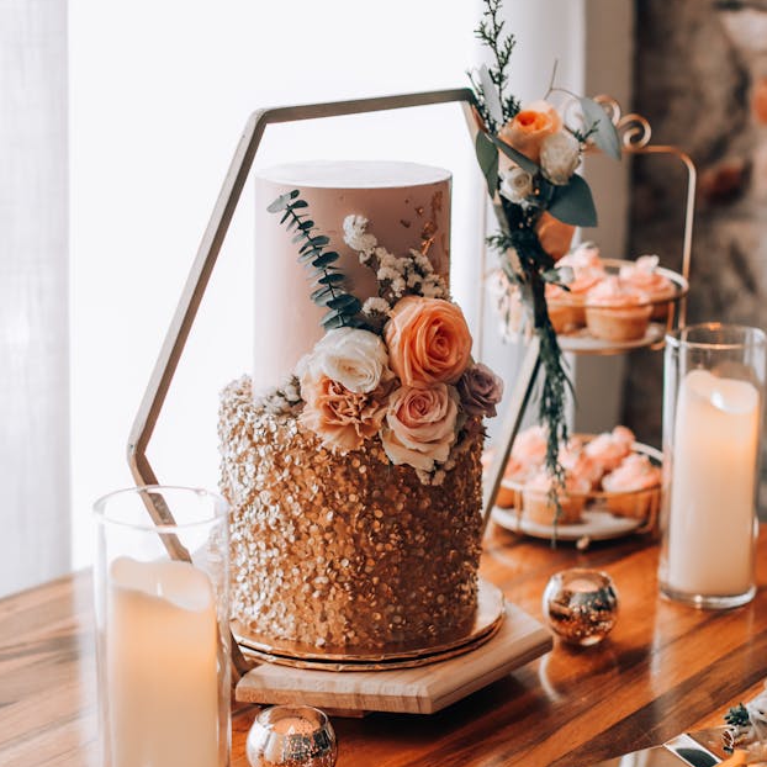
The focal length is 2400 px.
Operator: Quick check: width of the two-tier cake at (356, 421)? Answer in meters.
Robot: about 0.168 m
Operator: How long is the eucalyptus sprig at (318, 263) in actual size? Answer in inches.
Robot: about 3.6 in
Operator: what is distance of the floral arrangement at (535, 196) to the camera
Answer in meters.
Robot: about 1.641 m
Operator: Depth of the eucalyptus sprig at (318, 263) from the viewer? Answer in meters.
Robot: about 1.497 m
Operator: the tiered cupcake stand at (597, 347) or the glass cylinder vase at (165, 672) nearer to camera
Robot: the glass cylinder vase
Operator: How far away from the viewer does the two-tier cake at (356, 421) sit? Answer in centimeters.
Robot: about 148.7 cm
